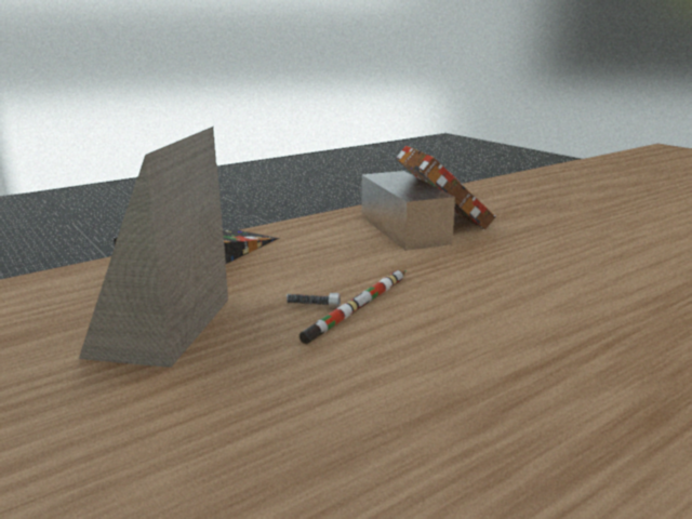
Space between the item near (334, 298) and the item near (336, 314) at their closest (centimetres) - 0.5 cm
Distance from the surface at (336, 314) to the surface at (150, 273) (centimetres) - 14.0 cm
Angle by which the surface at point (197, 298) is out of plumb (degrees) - 0 degrees
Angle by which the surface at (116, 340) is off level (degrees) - 90 degrees
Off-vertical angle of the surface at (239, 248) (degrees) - 0 degrees
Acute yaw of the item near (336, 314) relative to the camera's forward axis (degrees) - 34 degrees
